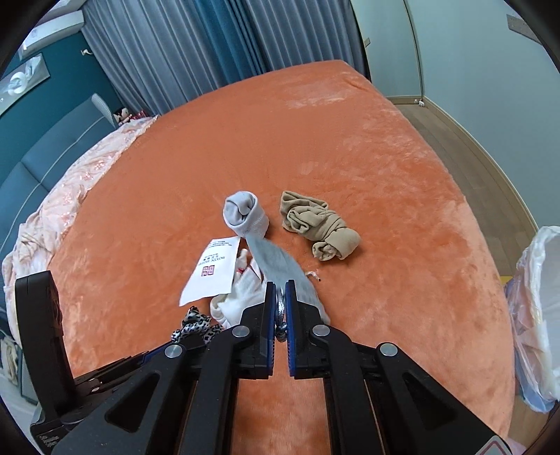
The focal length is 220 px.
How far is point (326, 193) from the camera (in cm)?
30.4
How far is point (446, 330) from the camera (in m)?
0.150
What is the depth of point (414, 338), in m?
0.159
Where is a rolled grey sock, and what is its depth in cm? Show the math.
Position in the image: (244, 213)
Edges: (228, 226), (262, 208)
Size in the image = √((262 - 228)² + (226 - 208)²) = 38 px
Real size ≈ 4.9 cm
Distance from the camera = focal length × real size / size in the image = 220 × 4.9 / 38 = 28.4 cm
